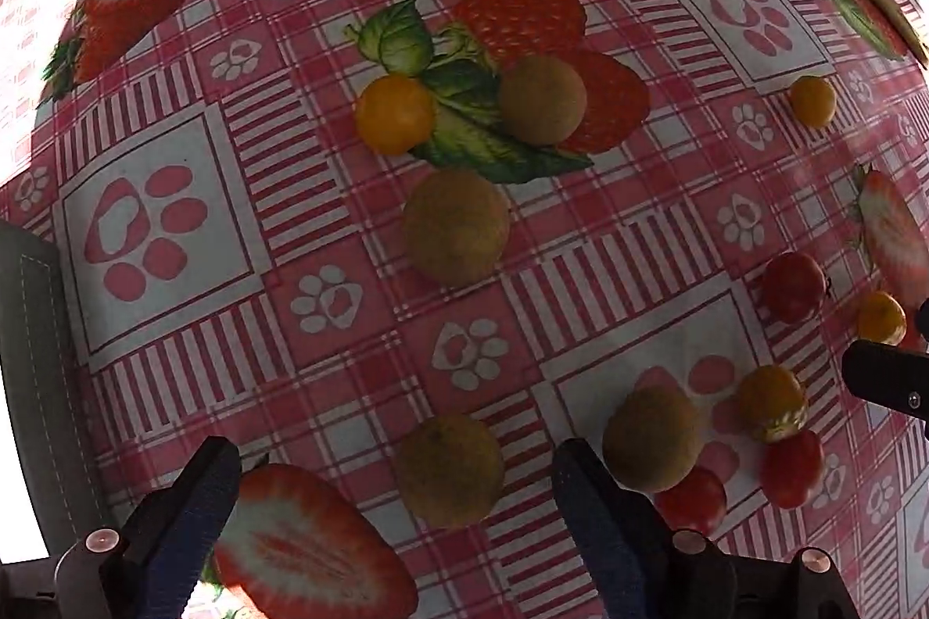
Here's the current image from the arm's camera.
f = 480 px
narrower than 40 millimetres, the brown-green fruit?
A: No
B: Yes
B
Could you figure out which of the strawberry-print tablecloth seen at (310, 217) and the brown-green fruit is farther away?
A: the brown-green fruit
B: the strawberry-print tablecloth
B
